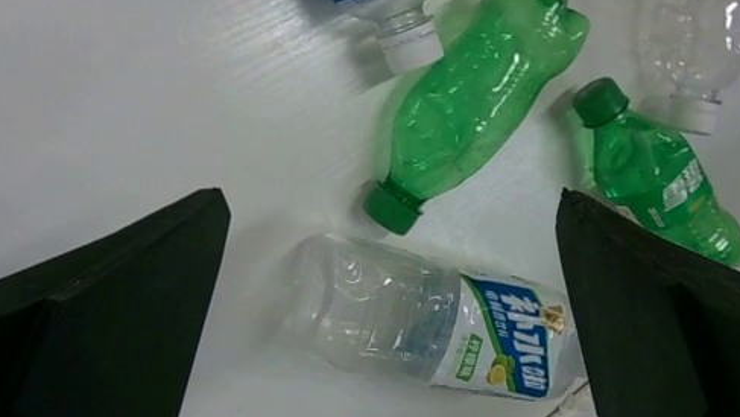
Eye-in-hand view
If the arm was aimed at the labelled bottle located at (379, 311) but stopped at the green bottle located at (523, 38), on which side of its target did it miss, left or right?
(A) left
(B) right
B
Pushing the labelled bottle located at (379, 311) in a straight line until it touches the green bottle located at (523, 38): which way does the labelled bottle located at (379, 311) travel in the camera's view, left or right?
(A) right
(B) left
A
